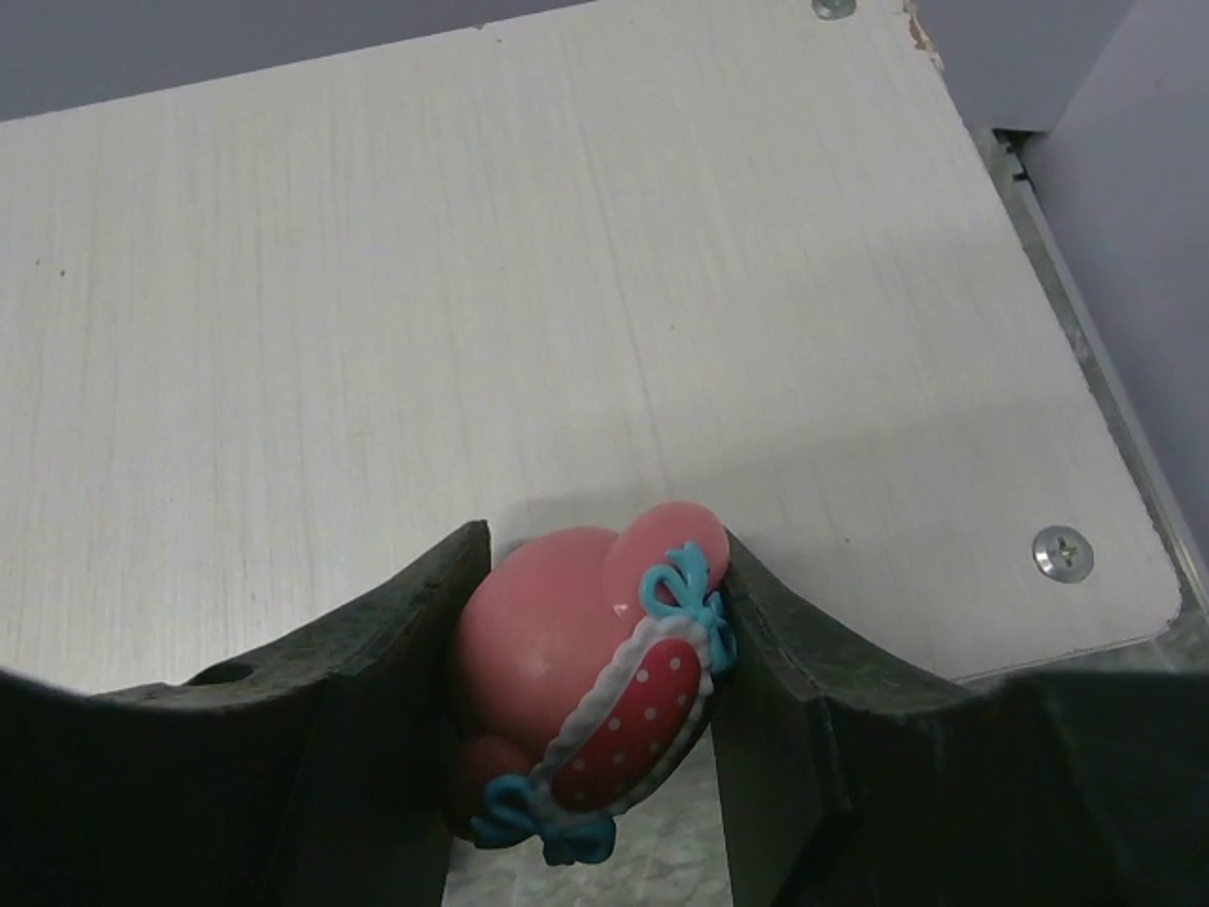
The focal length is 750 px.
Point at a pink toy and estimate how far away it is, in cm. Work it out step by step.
Pixel: (594, 641)
Endpoints: (589, 863), (595, 528)
Apparent span = √((595 − 589)² + (863 − 528)²) = 335 px
True span ≈ 4.7 cm
Distance = focal length × true span ÷ apparent span = 750 × 4.7 ÷ 335 = 10.5 cm
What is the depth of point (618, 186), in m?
0.189
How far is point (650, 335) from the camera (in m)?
0.174
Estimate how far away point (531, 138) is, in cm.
19.6
